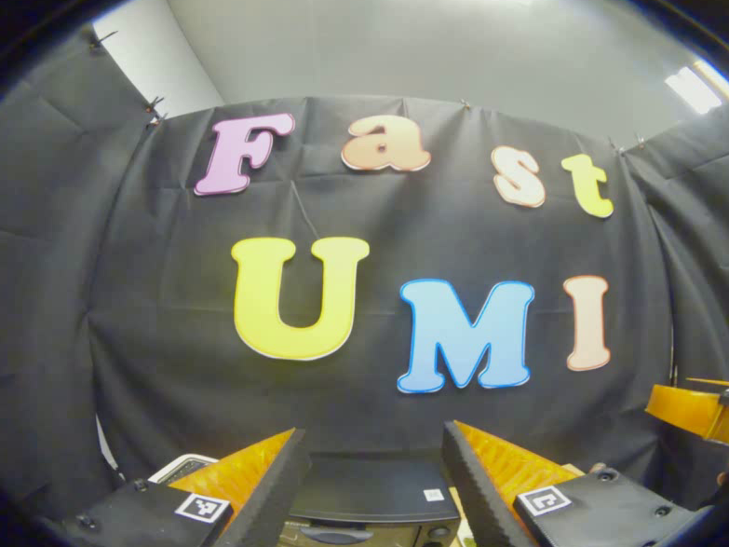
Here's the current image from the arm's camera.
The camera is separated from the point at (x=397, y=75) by 1682 mm.
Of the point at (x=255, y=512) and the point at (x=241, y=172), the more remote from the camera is the point at (x=241, y=172).
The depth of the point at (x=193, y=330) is 671 mm.
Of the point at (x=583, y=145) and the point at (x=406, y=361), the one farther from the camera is the point at (x=583, y=145).
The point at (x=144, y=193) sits 762 mm from the camera.
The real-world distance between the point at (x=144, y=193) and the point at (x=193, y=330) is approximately 565 mm.
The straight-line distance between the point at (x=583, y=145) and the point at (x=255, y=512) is 1369 mm.
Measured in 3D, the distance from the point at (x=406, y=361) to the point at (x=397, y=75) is 2124 mm.
